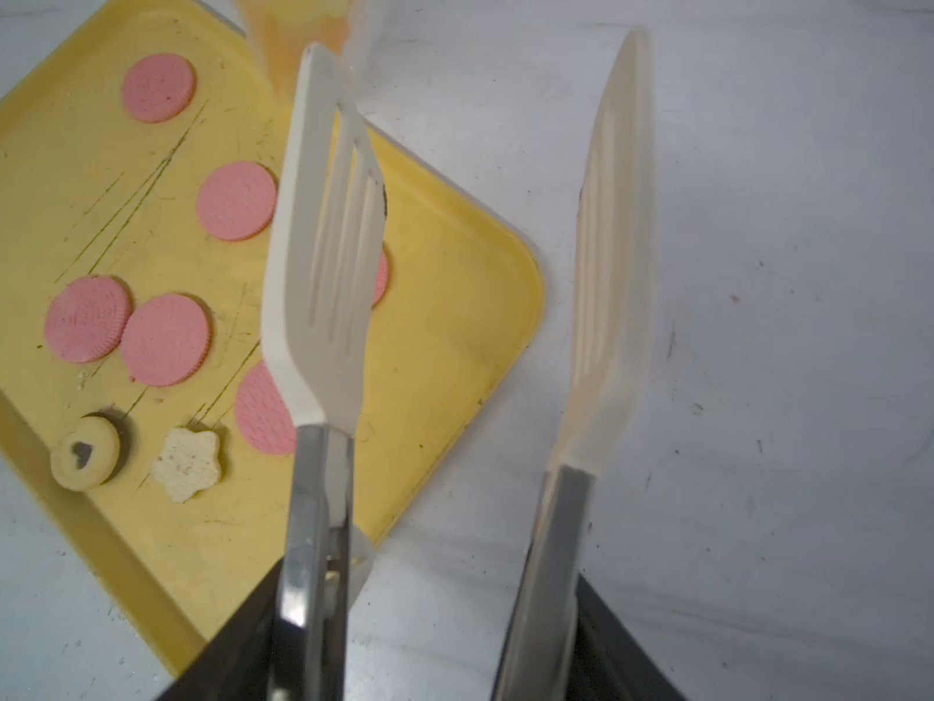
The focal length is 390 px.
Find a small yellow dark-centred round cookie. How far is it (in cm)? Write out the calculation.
Pixel: (85, 456)
Edge pixels: (66, 436), (110, 475)
Apparent size = √((110 - 66)² + (475 - 436)²) = 59 px
True size ≈ 2.8 cm
Depth = focal length · true size / apparent size = 390 · 2.8 / 59 = 18.5 cm
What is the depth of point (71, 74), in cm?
23.4
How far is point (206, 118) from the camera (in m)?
0.221
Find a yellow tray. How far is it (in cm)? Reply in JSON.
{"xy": [58, 195], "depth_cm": 21.7}
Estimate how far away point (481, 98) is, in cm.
21.5
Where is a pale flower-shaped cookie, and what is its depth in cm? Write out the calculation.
Pixel: (187, 465)
Edge pixels: (152, 465), (219, 465)
Apparent size = 219 - 152 = 67 px
True size ≈ 3.0 cm
Depth = focal length · true size / apparent size = 390 · 3.0 / 67 = 17.5 cm
